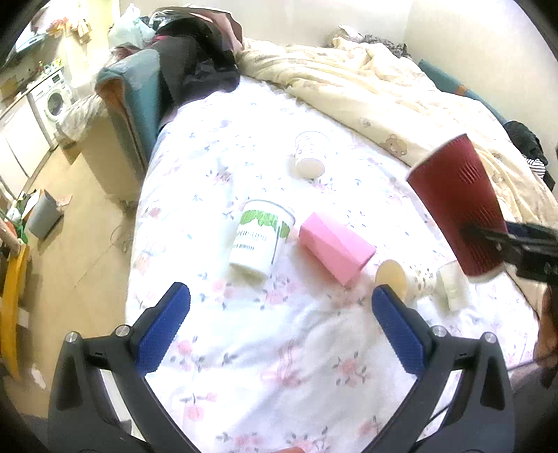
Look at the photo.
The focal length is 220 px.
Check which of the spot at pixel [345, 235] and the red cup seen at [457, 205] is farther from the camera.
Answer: The spot at pixel [345, 235].
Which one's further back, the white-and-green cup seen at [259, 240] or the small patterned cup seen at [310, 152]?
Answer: The small patterned cup.
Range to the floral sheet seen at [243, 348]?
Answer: 215 millimetres.
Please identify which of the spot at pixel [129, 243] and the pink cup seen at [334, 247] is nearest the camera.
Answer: The pink cup seen at [334, 247].
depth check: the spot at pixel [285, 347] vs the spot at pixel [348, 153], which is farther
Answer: The spot at pixel [348, 153].
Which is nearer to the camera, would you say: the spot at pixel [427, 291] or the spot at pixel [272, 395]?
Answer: The spot at pixel [272, 395].
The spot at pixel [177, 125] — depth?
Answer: 412 millimetres.
